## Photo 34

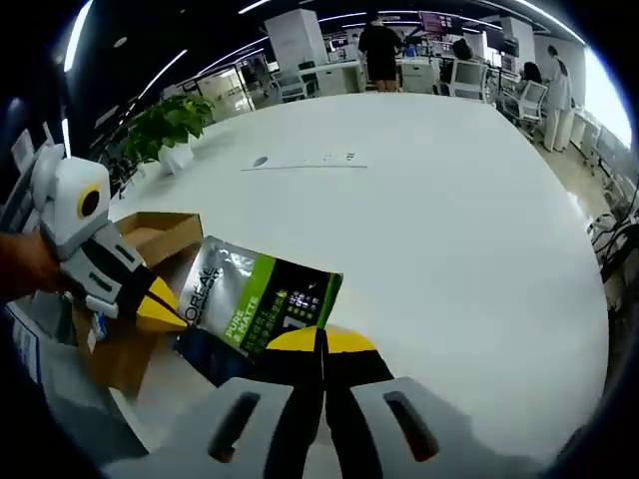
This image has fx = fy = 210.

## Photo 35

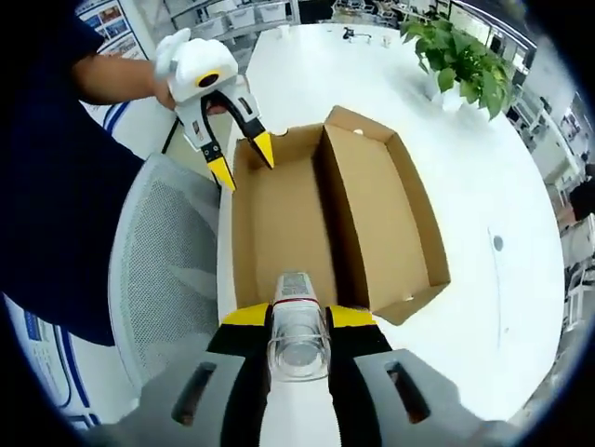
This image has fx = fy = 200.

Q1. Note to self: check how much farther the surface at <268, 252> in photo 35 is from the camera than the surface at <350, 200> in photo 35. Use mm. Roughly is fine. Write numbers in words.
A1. seventy-two millimetres

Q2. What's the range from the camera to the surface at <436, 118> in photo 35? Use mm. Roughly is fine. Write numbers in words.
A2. four hundred six millimetres

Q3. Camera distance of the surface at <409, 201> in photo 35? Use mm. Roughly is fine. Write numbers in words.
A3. three hundred eight millimetres

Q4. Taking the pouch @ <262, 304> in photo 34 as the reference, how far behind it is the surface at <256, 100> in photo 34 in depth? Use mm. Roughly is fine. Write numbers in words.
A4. four thousand forty-six millimetres

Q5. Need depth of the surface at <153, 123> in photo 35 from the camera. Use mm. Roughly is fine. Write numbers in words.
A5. one thousand three hundred five millimetres

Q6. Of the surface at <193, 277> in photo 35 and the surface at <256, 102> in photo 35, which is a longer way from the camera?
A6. the surface at <193, 277> in photo 35

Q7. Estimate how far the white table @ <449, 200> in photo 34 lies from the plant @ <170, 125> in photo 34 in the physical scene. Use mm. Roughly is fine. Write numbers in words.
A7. seven hundred eighty-four millimetres

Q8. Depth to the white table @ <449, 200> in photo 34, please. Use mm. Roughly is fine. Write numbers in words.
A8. two hundred forty-eight millimetres

